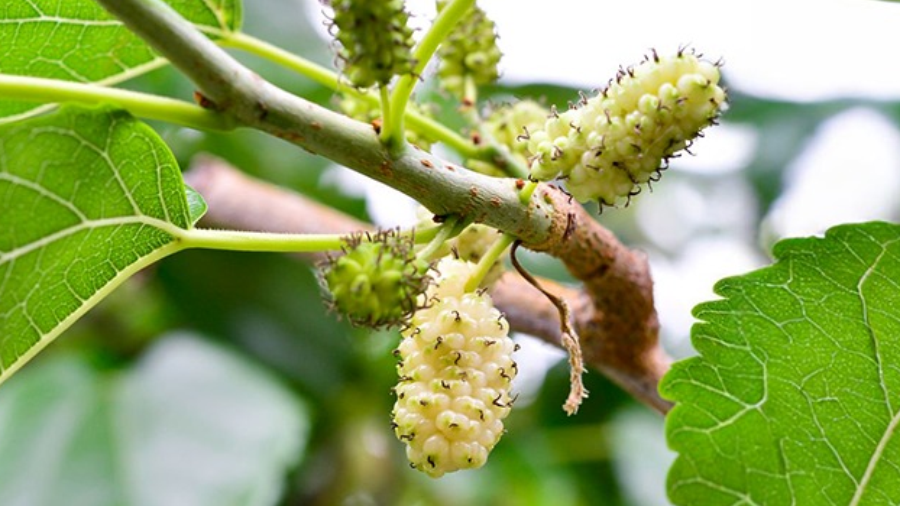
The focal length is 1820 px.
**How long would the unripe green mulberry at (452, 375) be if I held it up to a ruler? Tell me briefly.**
In real life, the unripe green mulberry at (452, 375) is about 0.023 m long.

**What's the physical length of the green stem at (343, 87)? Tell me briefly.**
The estimate for the length of the green stem at (343, 87) is 0.037 m.

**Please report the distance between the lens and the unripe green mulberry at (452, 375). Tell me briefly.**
From the lens, the unripe green mulberry at (452, 375) is about 0.194 m away.

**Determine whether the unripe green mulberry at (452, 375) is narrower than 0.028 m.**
Yes.

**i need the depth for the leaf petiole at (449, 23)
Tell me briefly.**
The leaf petiole at (449, 23) sits 0.186 m from the camera.

